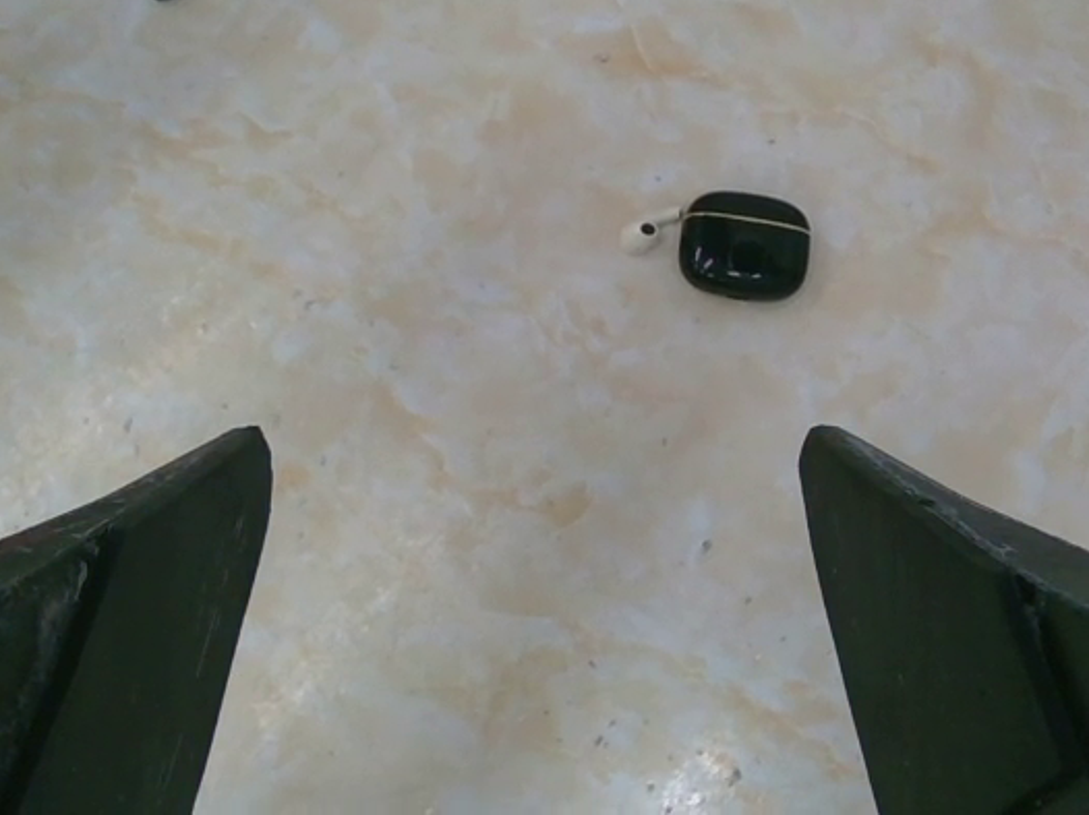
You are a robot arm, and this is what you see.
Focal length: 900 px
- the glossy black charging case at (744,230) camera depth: 36.7 centimeters
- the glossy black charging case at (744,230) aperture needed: 5.3 centimeters
